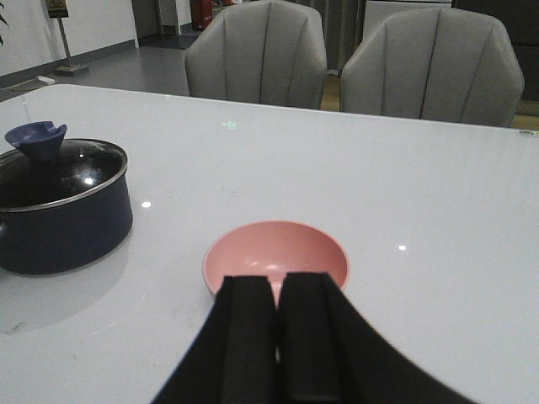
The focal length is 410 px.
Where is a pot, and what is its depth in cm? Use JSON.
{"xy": [66, 214], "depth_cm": 41.8}
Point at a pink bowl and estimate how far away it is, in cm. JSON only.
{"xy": [272, 248], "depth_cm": 43.6}
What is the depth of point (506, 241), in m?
0.503
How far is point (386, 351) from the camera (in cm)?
8.2
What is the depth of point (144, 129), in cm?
82.9
